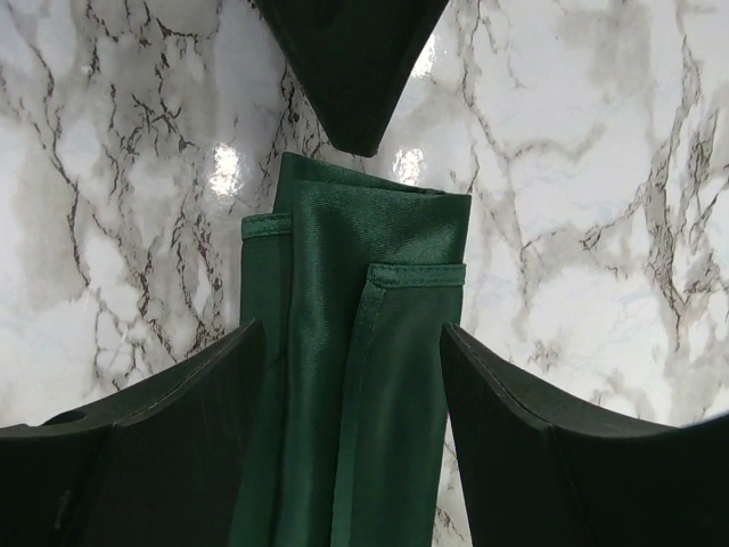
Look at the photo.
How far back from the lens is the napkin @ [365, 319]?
167 millimetres
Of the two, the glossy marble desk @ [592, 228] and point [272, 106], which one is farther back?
the glossy marble desk @ [592, 228]
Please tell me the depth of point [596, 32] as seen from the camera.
211 millimetres
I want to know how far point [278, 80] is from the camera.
176 millimetres
